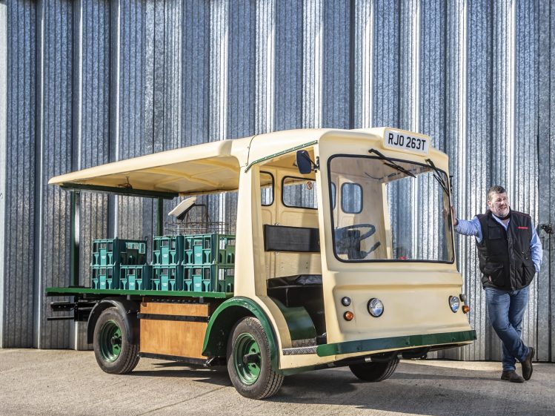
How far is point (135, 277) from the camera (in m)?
7.895
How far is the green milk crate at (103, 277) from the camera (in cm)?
822.3
